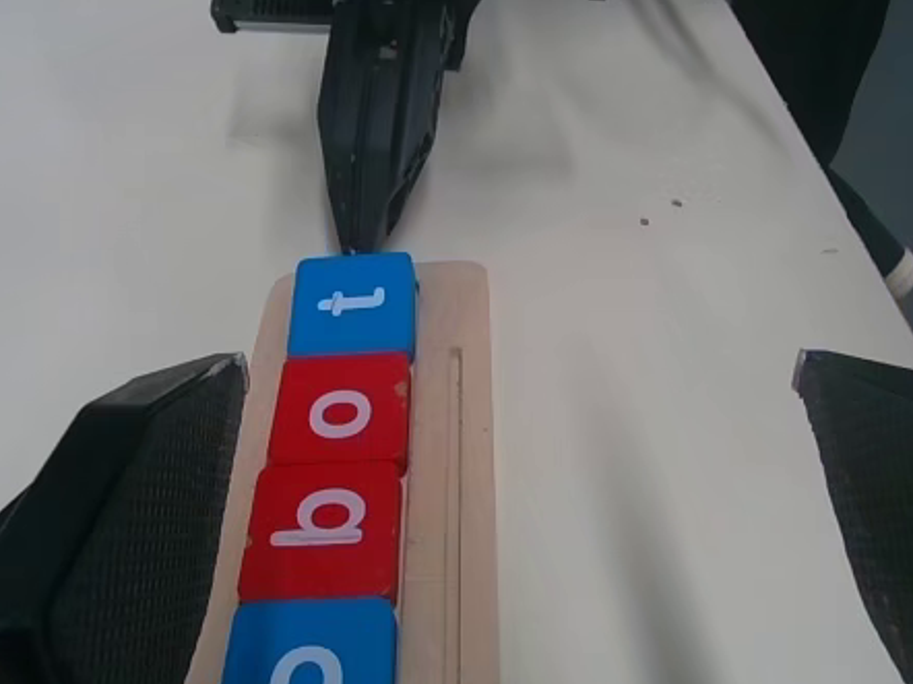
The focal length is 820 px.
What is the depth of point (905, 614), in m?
0.080
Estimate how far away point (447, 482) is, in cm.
17.9
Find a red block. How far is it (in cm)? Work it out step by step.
Location: (325, 519)
Edges: (248, 531), (399, 531)
Span in the image = 399 - 248 = 151 px
Real span: about 3.1 cm
Depth = focal length * real span / span in the image = 820 * 3.1 / 151 = 16.8 cm
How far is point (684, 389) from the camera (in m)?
0.198
